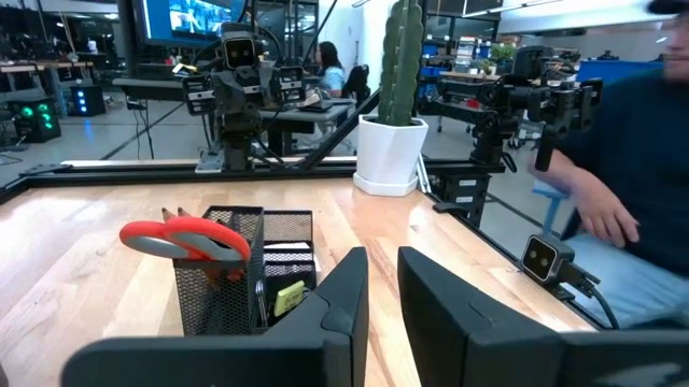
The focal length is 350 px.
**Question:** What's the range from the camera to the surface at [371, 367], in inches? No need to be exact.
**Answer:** Its depth is about 11 in.

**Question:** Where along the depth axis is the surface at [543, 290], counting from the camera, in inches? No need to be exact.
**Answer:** Close to 16 in.

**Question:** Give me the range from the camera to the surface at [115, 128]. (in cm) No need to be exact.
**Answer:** Roughly 473 cm.

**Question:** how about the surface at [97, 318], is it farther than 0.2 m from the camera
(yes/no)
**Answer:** yes

